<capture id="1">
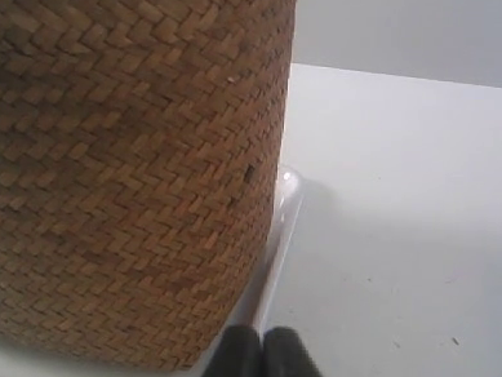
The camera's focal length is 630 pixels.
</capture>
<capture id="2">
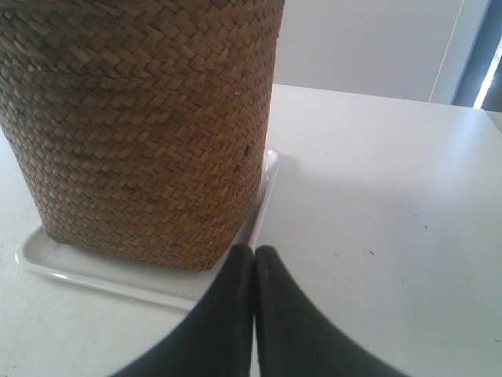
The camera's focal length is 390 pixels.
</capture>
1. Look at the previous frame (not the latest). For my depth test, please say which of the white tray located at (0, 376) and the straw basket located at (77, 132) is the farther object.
the white tray
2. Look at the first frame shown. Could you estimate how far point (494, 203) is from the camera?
around 19.4 inches
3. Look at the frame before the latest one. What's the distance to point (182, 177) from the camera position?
around 10.4 inches
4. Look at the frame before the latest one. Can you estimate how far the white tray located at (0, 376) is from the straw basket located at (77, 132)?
around 6.3 inches
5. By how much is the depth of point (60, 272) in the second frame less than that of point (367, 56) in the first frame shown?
17.8 inches
